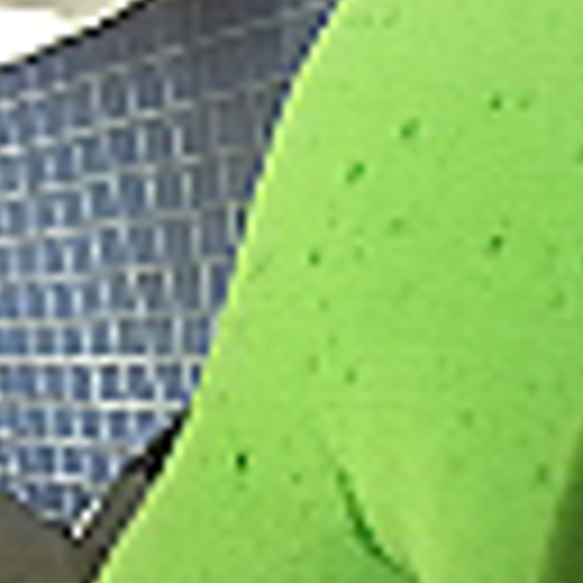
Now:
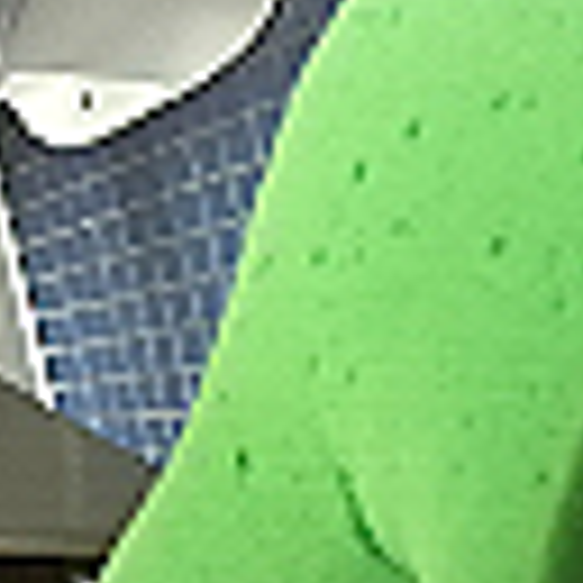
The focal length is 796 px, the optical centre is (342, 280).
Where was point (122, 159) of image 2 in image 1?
[23, 91]
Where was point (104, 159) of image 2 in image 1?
[6, 88]
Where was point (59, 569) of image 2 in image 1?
out of view
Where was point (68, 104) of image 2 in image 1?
out of view
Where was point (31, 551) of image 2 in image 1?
out of view
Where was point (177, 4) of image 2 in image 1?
out of view
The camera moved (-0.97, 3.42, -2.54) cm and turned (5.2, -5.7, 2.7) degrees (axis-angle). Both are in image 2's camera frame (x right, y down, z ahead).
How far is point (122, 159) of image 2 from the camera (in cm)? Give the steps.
In image 1: (23, 91)
Lens distortion: small
With the camera's turn undone = (23, 91) rotated by (-5.2, 5.7, -2.7) degrees = (110, 184)
Parallax in y = 184 − 159 = 25 px
Pixels from centre = 184 − 280 = -96 px
Depth = (focal length × move down − pixels from centre × move ahead) ÷ parallax = (796 × 3.42 − (-96) × (-2.54)) ÷ 25 = (2722.32 − 243.84) ÷ 25 = 2478.48 ÷ 25 = 99.1 cm
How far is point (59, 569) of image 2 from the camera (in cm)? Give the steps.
In image 1: out of view, so can't triangulate
Depth ≈ 26.0 cm
